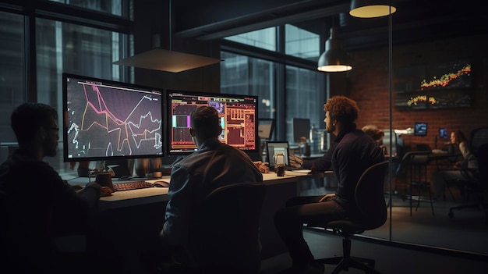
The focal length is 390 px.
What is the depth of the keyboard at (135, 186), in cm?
204.3
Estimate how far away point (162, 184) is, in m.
2.135
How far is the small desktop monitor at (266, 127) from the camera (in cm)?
447.3
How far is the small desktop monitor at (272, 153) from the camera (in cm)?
302.7
